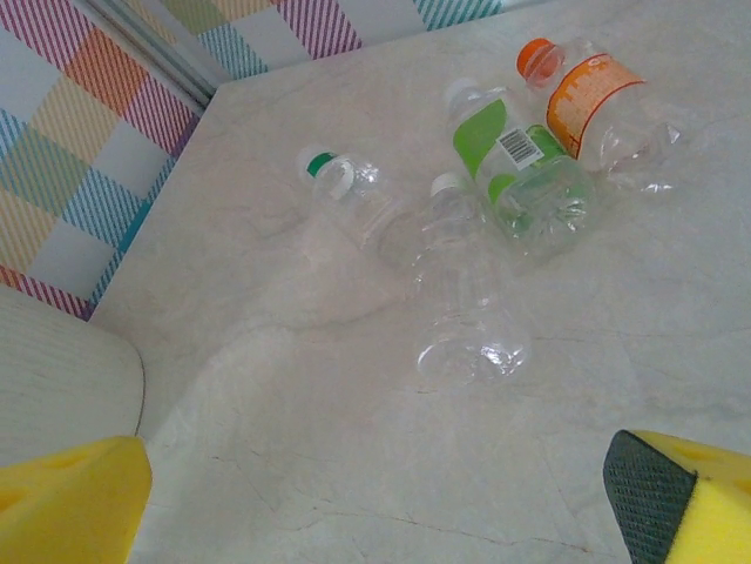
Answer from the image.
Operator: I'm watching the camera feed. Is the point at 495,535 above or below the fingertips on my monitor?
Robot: Below.
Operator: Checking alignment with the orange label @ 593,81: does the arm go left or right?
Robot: Right.
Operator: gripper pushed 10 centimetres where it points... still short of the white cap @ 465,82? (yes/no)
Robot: Yes.
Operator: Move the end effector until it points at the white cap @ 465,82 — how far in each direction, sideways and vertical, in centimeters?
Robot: 7 centimetres right / 5 centimetres up.
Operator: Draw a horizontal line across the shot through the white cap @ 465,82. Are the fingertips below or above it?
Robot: Below.
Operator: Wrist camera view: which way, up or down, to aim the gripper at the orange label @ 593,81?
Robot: Up.
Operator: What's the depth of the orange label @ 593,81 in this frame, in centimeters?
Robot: 28 centimetres.
